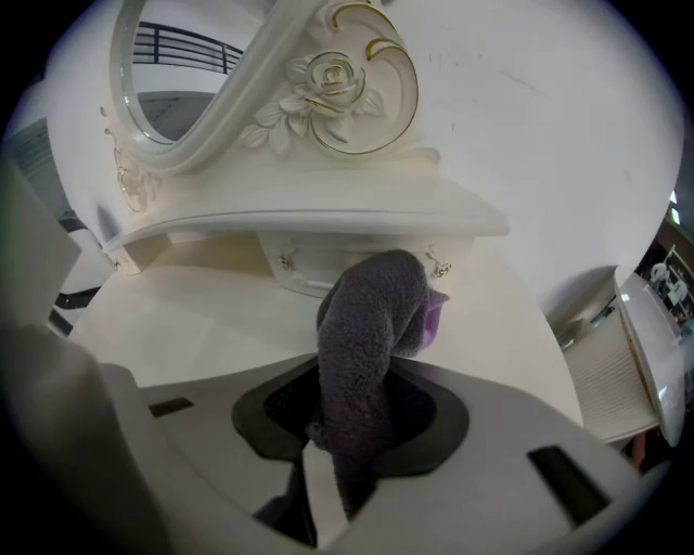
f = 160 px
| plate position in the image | Not visible |
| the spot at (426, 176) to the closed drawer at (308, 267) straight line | 16 cm |
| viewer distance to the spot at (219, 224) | 10 cm |
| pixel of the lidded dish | Not visible |
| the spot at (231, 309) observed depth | 15 cm |
